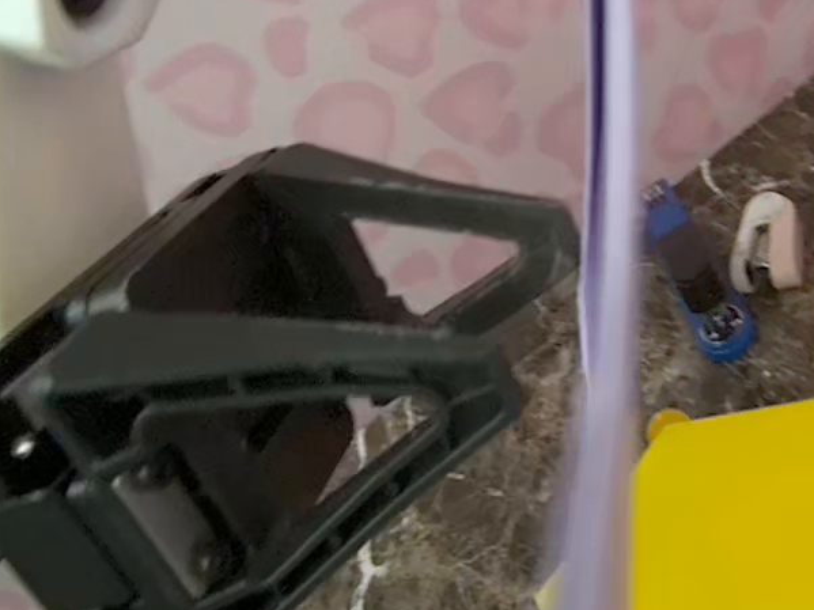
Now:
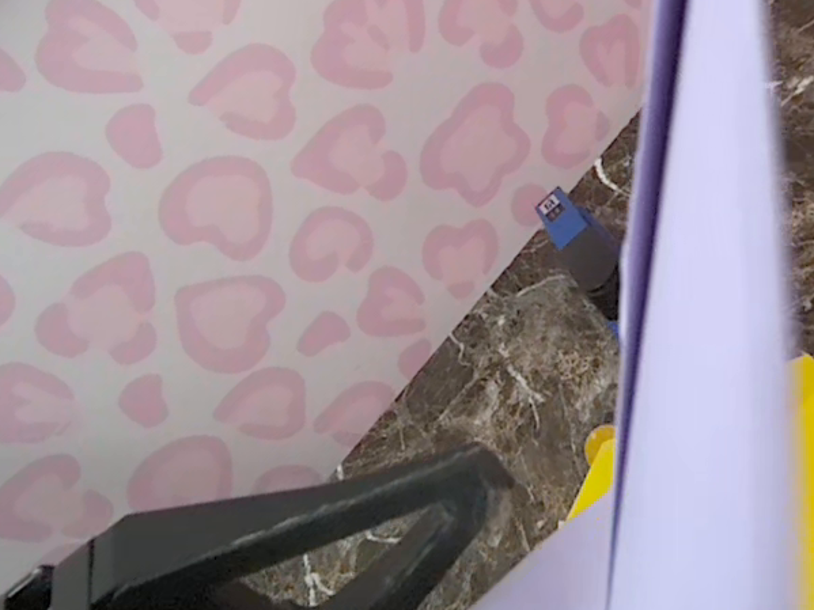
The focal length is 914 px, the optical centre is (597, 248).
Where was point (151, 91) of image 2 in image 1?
[310, 8]
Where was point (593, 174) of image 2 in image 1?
[697, 174]
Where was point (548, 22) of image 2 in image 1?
[683, 20]
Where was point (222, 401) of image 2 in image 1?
hidden
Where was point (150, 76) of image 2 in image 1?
out of view
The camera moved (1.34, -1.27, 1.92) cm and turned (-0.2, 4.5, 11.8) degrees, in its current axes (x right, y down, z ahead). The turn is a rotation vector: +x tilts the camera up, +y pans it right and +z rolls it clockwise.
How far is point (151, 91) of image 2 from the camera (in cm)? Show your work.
Match in image 1: (310, 8)
Lens distortion: small, but non-square pixels can throw off triangulation
Estimated depth ≈ 56.1 cm
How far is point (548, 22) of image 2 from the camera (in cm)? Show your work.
Match in image 1: (683, 20)
Lens distortion: small, but non-square pixels can throw off triangulation
Estimated depth ≈ 68.5 cm
